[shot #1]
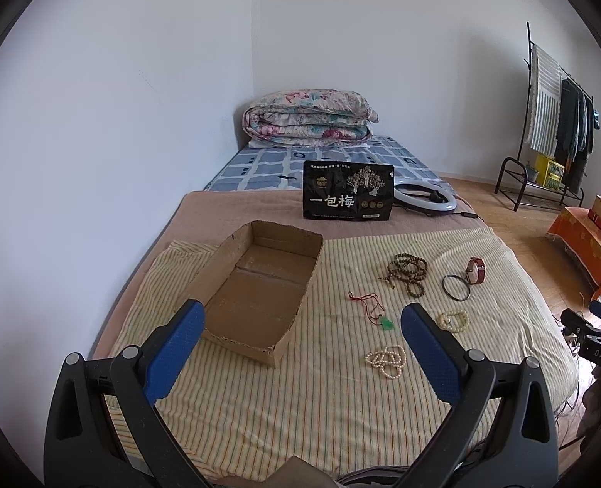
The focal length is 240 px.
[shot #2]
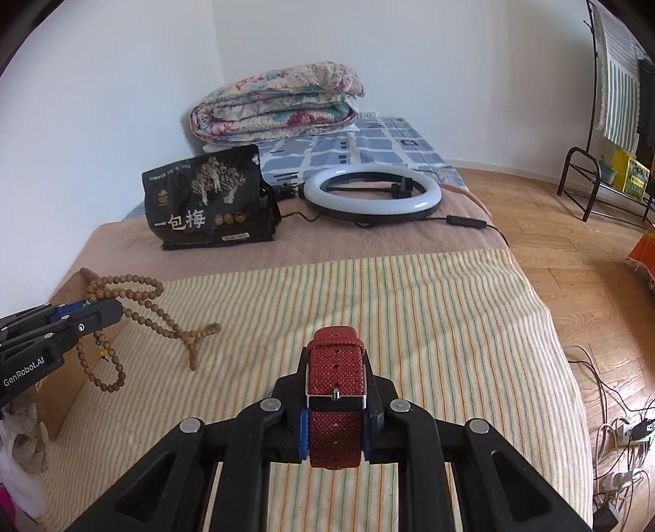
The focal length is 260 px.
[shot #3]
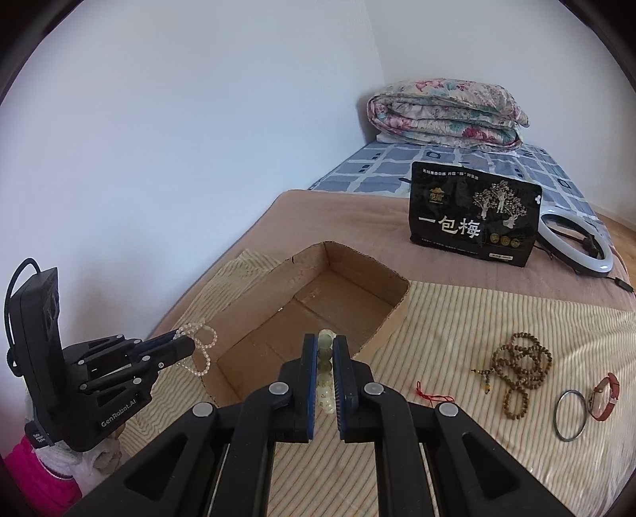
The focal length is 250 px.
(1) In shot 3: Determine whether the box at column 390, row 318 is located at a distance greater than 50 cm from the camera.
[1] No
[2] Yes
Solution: [1]
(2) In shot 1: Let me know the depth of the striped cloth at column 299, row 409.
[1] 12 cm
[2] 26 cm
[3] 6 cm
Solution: [2]
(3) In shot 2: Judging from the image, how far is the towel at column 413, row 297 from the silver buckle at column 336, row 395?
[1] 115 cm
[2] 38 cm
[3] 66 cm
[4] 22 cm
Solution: [4]
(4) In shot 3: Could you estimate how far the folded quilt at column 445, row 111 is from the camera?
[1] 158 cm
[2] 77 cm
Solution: [2]
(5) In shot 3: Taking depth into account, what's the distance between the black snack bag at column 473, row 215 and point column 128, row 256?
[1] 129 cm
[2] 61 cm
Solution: [2]
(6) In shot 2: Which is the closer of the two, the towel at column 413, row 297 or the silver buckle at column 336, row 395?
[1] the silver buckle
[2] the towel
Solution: [1]
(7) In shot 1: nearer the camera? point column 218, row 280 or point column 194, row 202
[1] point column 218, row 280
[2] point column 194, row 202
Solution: [1]
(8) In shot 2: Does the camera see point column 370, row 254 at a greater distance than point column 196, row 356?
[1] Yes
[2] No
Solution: [1]
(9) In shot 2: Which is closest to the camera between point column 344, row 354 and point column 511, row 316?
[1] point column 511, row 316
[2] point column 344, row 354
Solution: [2]
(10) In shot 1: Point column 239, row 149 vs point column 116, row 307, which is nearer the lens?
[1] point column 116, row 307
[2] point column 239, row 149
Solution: [1]
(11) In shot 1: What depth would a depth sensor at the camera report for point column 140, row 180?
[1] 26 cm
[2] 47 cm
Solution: [2]
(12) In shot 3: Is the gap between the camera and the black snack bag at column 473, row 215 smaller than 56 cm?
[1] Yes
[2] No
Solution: [1]
